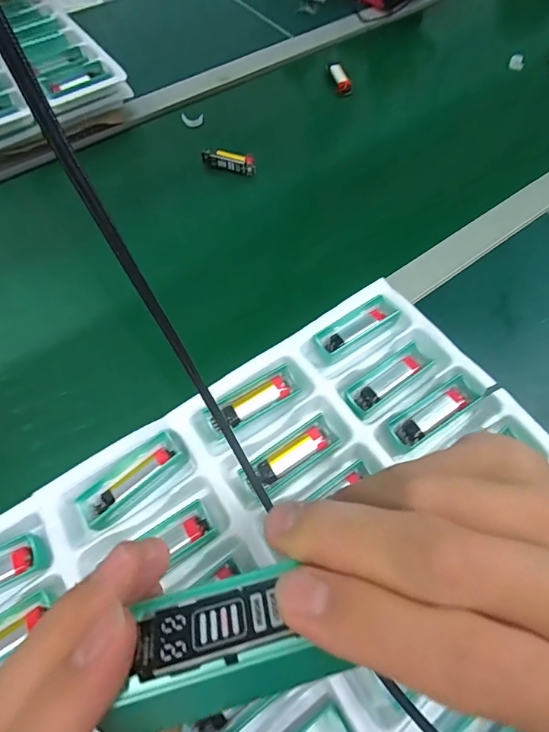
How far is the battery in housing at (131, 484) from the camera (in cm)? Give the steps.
Edge pixels: (91, 509), (169, 449)
Real size ≈ 7.5 cm
Size in pixels = √((169 − 91)² + (509 − 449)²) = 98 px
Focal length ≈ 420 px
Distance = focal length × real size ÷ size in pixels = 420 × 7.5 ÷ 98 = 32.1 cm
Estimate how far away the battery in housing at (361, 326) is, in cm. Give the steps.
Edge pixels: (317, 354), (394, 305)
Real size ≈ 8.3 cm
Size in pixels = √((394 − 317)² + (354 − 305)²) = 91 px
Distance = focal length × real size ÷ size in pixels = 420 × 8.3 ÷ 91 = 38.3 cm
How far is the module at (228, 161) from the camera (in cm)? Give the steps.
Edge pixels: (201, 156), (255, 166)
Real size ≈ 6.9 cm
Size in pixels = √((255 − 201)² + (166 − 156)²) = 55 px
Distance = focal length × real size ÷ size in pixels = 420 × 6.9 ÷ 55 = 52.7 cm
